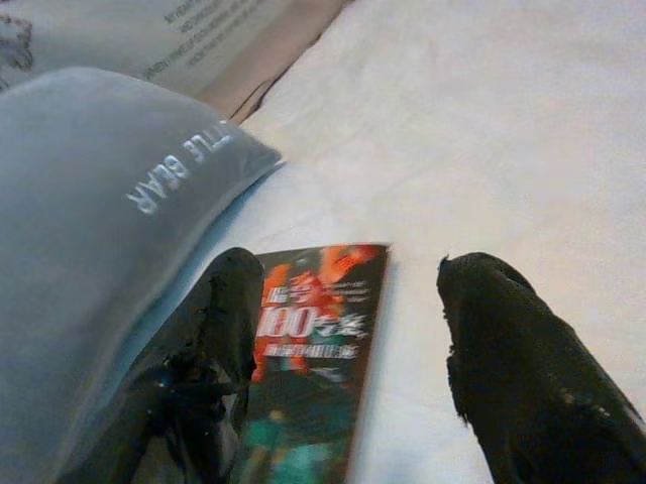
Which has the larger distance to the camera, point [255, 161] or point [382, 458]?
Point [255, 161] lies farther out.
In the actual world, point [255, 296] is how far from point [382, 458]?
It's about 6.6 inches.
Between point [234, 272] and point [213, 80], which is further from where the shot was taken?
Point [213, 80], it's more distant.
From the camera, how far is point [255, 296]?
The depth is 3.8 inches.
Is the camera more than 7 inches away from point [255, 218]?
yes
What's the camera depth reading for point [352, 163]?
Maybe 17.3 inches.
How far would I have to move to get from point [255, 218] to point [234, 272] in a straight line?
It's about 13.4 inches.
